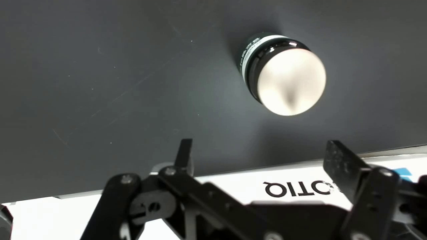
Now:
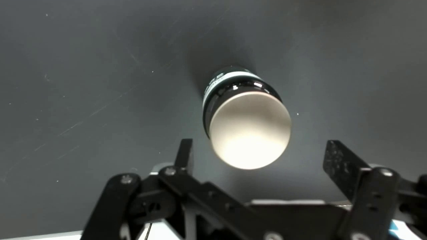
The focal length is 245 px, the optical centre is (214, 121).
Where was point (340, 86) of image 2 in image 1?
[362, 46]
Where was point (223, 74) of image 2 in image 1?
[259, 38]
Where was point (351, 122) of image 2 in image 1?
[372, 80]
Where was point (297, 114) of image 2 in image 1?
hidden
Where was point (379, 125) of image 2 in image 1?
[398, 82]
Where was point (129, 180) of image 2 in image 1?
on the gripper
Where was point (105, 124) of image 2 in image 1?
[150, 91]
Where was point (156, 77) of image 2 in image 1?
[195, 46]
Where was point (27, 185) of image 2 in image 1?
[84, 148]
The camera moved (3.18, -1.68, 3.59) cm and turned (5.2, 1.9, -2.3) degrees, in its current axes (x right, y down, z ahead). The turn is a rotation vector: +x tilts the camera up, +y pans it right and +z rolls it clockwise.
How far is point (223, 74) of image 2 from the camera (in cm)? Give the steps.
In image 1: (259, 38)
Lens distortion: small
Without the rotation = (259, 38) rotated by (-5.2, -1.9, 2.3) degrees = (252, 64)
Parallax in x = 252 - 223 = 29 px
Pixels from centre = 252 - 214 = 38 px
Depth = (focal length · move right - pixels from centre · move ahead) / parallax = (245 · 3.18 - 38 · 3.59) / 29 = (779.1 - 136.42) / 29 = 642.68 / 29 = 22.2 cm
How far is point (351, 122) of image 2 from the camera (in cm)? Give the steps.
In image 1: (372, 80)
Lens distortion: small
Without the rotation = (372, 80) rotated by (-5.2, -1.9, 2.3) degrees = (360, 109)
Parallax in y = 109 - 122 = -13 px
Pixels from centre = 109 - 121 = -12 px
Depth = (focal length · move down - pixels from centre · move ahead) / parallax = (245 · (-1.68) - (-12) · 3.59) / (-13) = (-411.6 - (-43.08)) / (-13) = -368.52 / (-13) = 28.3 cm
